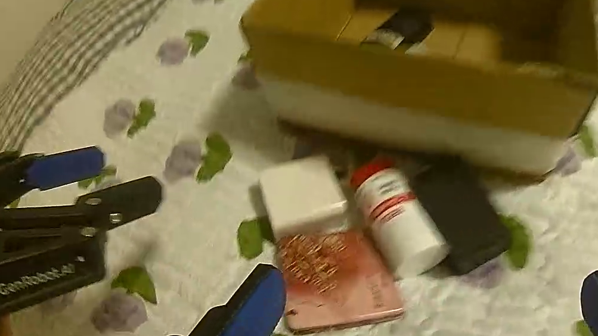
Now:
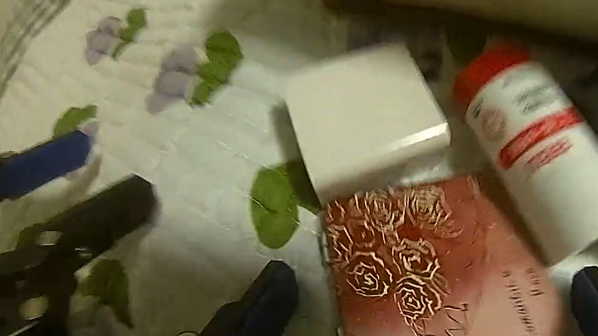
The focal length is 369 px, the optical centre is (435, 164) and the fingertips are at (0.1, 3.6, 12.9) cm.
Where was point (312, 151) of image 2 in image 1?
[273, 212]
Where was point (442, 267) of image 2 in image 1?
[336, 271]
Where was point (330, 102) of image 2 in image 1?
[284, 186]
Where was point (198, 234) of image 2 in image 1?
[202, 254]
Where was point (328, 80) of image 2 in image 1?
[284, 174]
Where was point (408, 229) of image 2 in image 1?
[321, 253]
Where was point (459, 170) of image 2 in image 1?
[352, 226]
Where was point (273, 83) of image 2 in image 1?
[251, 173]
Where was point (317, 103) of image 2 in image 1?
[277, 186]
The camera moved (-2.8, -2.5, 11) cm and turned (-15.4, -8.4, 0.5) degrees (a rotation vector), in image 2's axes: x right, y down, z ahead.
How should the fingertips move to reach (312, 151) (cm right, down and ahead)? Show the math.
In image 1: (273, 212)
Lens distortion: too large to triangulate
Depth by eye ~ 11.3 cm
Right of the camera = (x - centre x) * depth / focal length = (312 - 435) * 11.3 / 369 = -3.8 cm
Down from the camera = (y - centre y) * depth / focal length = (151 - 164) * 11.3 / 369 = -0.4 cm
From the fingertips = (right, down, depth) - fingertips = (-3.8, -0.4, 11.3) - (0.1, 3.6, 12.9) = (-3.9, -4.0, -1.6) cm
Between the fingers? no
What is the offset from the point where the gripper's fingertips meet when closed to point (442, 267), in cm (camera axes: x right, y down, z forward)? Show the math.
In image 1: (336, 271)
Lens distortion: too large to triangulate
Depth by eye ~ 10.6 cm
Right of the camera = (x - centre x) * depth / focal length = (442 - 435) * 10.6 / 369 = 0.2 cm
Down from the camera = (y - centre y) * depth / focal length = (267 - 164) * 10.6 / 369 = 3.0 cm
From the fingertips = (right, down, depth) - fingertips = (0.2, 3.0, 10.6) - (0.1, 3.6, 12.9) = (0.1, -0.6, -2.3) cm
Between the fingers? maybe
